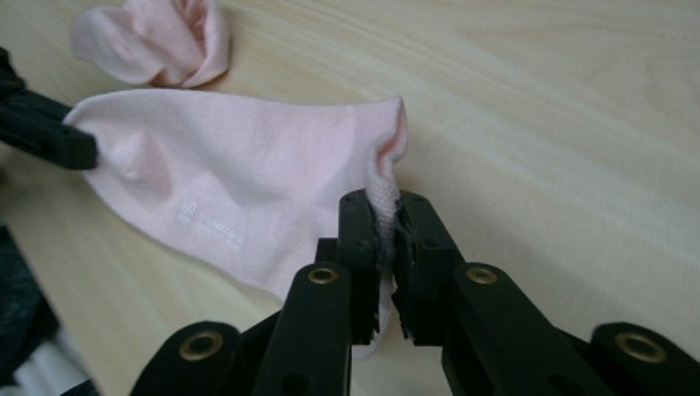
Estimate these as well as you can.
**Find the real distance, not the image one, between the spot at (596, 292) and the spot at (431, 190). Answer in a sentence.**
The actual distance between the spot at (596, 292) and the spot at (431, 190) is close to 6.9 cm.

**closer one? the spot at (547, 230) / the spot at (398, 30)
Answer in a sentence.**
Of the two, the spot at (547, 230) and the spot at (398, 30), the one nearest the camera is the spot at (547, 230).

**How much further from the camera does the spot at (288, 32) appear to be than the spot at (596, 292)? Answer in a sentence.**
The spot at (288, 32) sits deeper in the scene than the spot at (596, 292), by 9.3 cm.

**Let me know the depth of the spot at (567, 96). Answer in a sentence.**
Measured from the camera, the spot at (567, 96) is 15.0 cm away.

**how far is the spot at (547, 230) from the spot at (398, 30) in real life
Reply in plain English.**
Straight-line distance, the spot at (398, 30) to the spot at (547, 230): 12.5 cm.

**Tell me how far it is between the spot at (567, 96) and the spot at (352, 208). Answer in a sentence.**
The direct distance between the spot at (567, 96) and the spot at (352, 208) works out to 11.7 cm.

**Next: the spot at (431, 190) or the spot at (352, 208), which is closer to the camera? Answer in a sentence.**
Between the spot at (352, 208) and the spot at (431, 190), the nearer to the camera turns out to be the spot at (352, 208).

